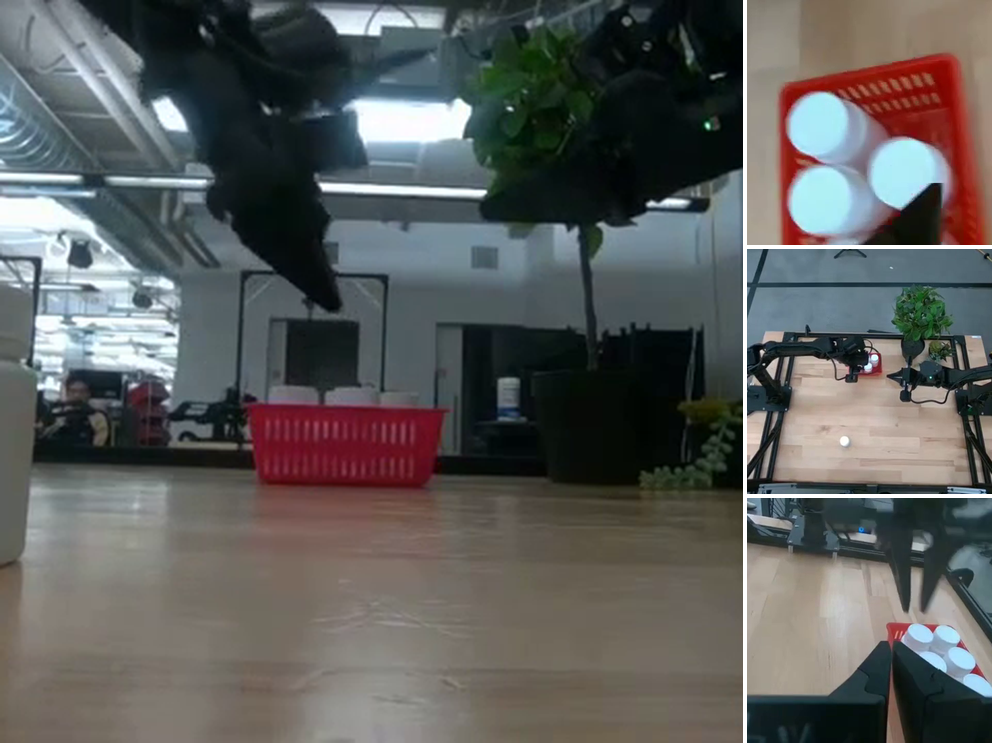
[request] Given point (820, 112) and point (775, 214), return the one farther from the camera.
[reply] Of point (820, 112) and point (775, 214), the one sitting further away is point (775, 214).
[request] Given point (748, 15) and the red basket at (946, 74), return the one farther from the camera.
[reply] Of point (748, 15) and the red basket at (946, 74), the one sitting further away is point (748, 15).
[request] Given point (784, 144) and point (832, 227), return the one farther from the camera.
[reply] Of point (784, 144) and point (832, 227), the one sitting further away is point (784, 144).
